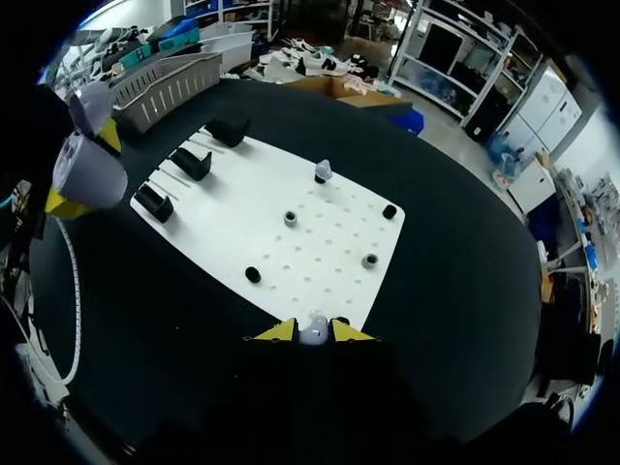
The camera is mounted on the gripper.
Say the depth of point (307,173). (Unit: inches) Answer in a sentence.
Point (307,173) lies at roughly 8.4 in from the camera.
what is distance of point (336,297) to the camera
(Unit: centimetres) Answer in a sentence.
Point (336,297) lies at roughly 16.6 cm from the camera.
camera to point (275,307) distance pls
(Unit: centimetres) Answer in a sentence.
Measured from the camera, point (275,307) is 15.8 cm away.
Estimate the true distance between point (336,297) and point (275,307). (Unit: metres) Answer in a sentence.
Measured in 3D, the distance from point (336,297) to point (275,307) is 0.051 m.
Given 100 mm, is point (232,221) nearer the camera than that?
No.
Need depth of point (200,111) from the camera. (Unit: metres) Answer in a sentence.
Seen from the camera, point (200,111) lies at a depth of 0.263 m.
